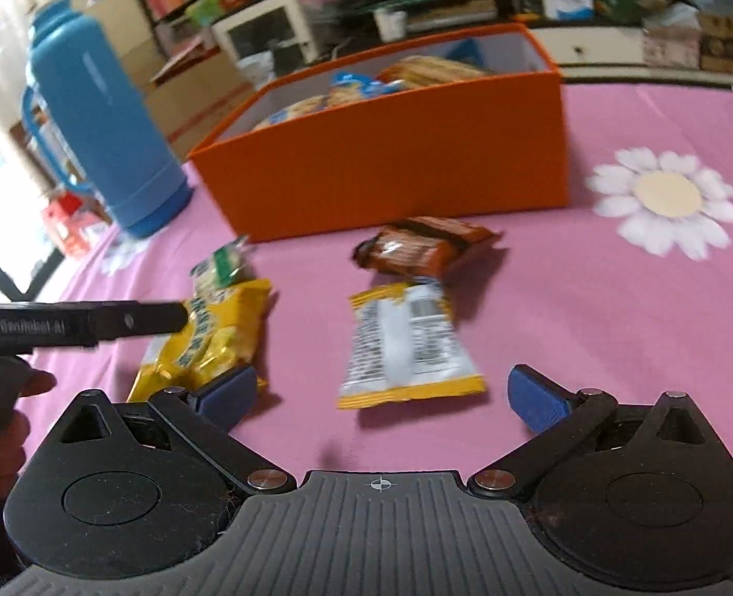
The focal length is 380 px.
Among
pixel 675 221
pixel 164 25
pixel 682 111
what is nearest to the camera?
pixel 675 221

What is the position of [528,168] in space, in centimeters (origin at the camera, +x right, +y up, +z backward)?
(10.5, 8.4, -22.6)

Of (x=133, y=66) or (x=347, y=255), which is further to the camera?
(x=133, y=66)

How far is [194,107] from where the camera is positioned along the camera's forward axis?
51.92 inches

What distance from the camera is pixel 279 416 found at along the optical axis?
21.5cm

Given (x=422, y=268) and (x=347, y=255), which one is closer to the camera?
(x=422, y=268)

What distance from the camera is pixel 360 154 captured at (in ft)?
0.814

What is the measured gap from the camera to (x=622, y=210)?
0.227 meters

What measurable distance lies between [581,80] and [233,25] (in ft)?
5.223

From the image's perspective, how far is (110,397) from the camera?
0.274 metres

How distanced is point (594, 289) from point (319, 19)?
1743mm

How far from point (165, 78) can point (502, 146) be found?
6.577ft

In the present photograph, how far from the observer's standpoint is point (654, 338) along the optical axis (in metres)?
0.163

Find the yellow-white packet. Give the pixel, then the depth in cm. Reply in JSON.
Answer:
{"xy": [403, 345], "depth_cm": 19.0}

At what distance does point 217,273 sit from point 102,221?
1416mm

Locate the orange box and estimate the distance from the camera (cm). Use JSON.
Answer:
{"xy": [377, 168], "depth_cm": 25.3}

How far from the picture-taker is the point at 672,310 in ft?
0.548

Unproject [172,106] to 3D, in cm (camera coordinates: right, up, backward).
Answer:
(-77.6, 73.6, -125.2)

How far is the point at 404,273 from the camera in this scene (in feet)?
0.730
